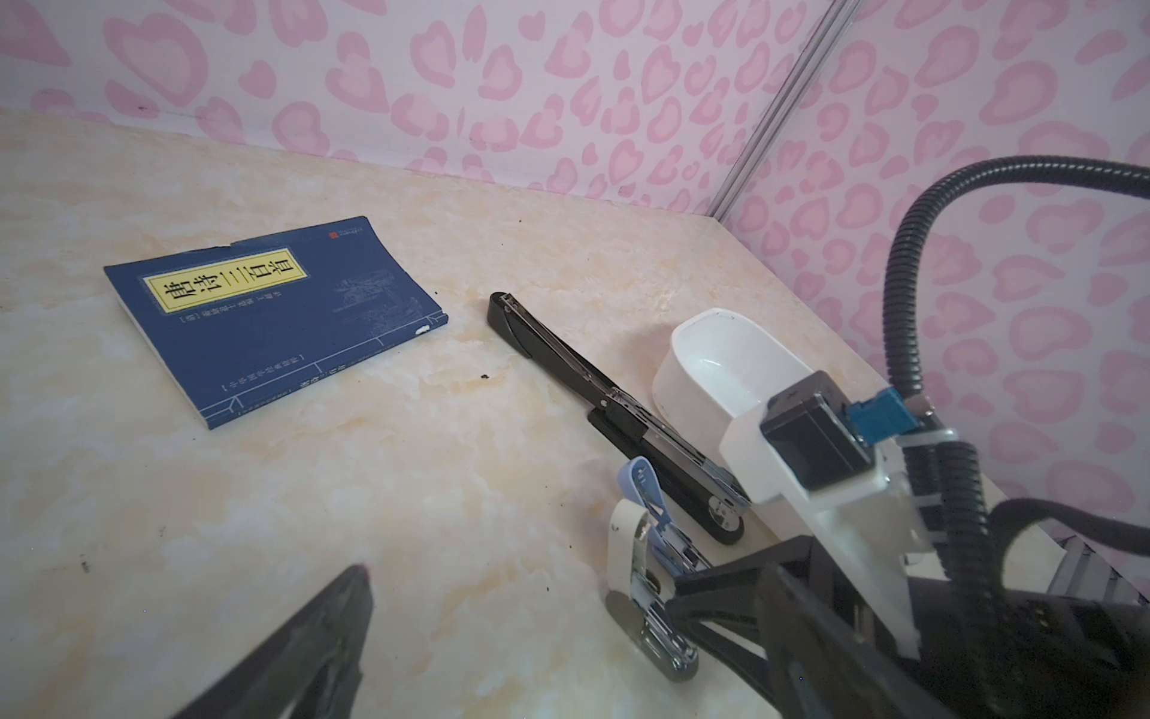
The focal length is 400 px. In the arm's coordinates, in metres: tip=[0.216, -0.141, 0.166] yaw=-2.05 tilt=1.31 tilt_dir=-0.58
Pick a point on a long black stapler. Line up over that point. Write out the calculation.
Long black stapler: pixel (696, 483)
Going straight down, the gripper lands at: (440, 717)
Gap right in the picture ≈ 0.182 m
Gap up in the picture ≈ 0.150 m
Picture right, in the arm's axes = (cos(yaw), sin(yaw)) = (cos(-2.05), sin(-2.05)) = (-0.461, -0.887)
Picture up, in the arm's axes = (-sin(yaw), cos(yaw)) = (0.887, -0.461)
Move = gap right · picture right + gap up · picture up = 0.182 · (-0.461, -0.887) + 0.150 · (0.887, -0.461) = (0.049, -0.231) m
Target = tip + move = (0.216, -0.141) + (0.049, -0.231) = (0.265, -0.372) m
Length of the move = √(0.049² + (-0.231)²) = 0.236 m
Already lined up (within 0.02 m)? 0.236 ≥ 0.02, so no
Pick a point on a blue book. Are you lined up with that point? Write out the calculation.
Blue book: pixel (265, 313)
Going straight down, the gripper lands at: (440, 717)
Gap right in the picture ≈ -0.172 m
Gap up in the picture ≈ 0.206 m
Picture right, in the arm's axes = (cos(yaw), sin(yaw)) = (cos(-2.05), sin(-2.05)) = (-0.461, -0.887)
Picture up, in the arm's axes = (-sin(yaw), cos(yaw)) = (0.887, -0.461)
Move = gap right · picture right + gap up · picture up = -0.172 · (-0.461, -0.887) + 0.206 · (0.887, -0.461) = (0.262, 0.058) m
Target = tip + move = (0.216, -0.141) + (0.262, 0.058) = (0.478, -0.083) m
Length of the move = √(0.262² + 0.058²) = 0.268 m
Lined up (within 0.02 m)? 0.268 ≥ 0.02, so no
